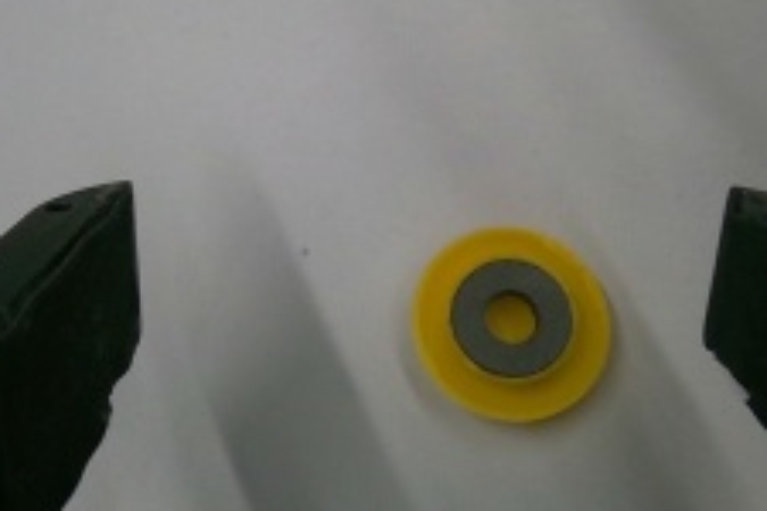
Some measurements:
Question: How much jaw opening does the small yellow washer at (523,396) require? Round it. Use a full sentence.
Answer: Measured across, the small yellow washer at (523,396) comes to 3 cm.

